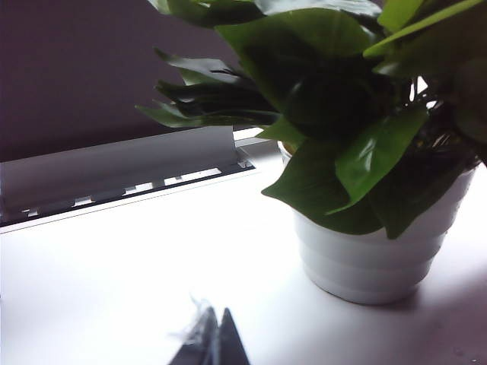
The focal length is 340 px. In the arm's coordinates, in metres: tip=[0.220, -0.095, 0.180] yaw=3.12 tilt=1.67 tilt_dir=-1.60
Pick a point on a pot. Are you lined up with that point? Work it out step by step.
Pot: pixel (367, 269)
Spot straight below the gripper: below the image
Gap right in the image ≈ 0.094 m
Gap up in the image ≈ 0.160 m
Image right, in the arm's axes = (cos(yaw), sin(yaw)) = (cos(3.12), sin(3.12)) = (-1.000, 0.022)
Image up, in the arm's axes = (-sin(yaw), cos(yaw)) = (-0.022, -1.000)
Move = gap right * image right + gap up * image up = 0.094 * (-1.000, 0.022) + 0.160 * (-0.022, -1.000) = (-0.098, -0.158) m
Goal = tip + move = (0.220, -0.095) + (-0.098, -0.158) = (0.122, -0.253) m
Distance to move = sqrt((-0.098)^2 + (-0.158)^2) = 0.186 m
Lined up (within 0.02 m)? 0.186 >= 0.02, so no
